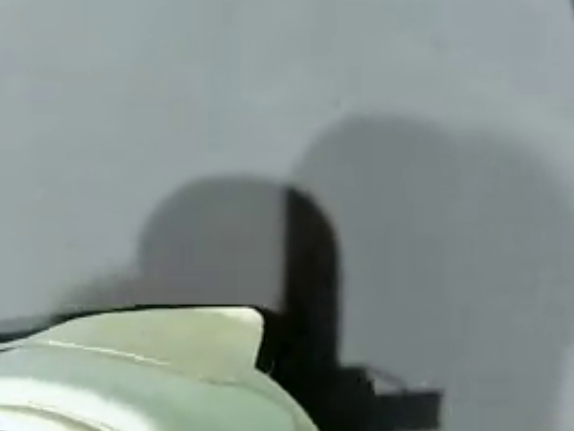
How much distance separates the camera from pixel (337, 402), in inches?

6.0 in.

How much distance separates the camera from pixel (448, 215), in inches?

6.3 in.

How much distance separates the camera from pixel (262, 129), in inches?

6.4 in.

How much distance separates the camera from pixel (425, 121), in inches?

6.4 in.

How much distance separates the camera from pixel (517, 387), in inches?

6.0 in.

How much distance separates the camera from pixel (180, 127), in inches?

6.4 in.

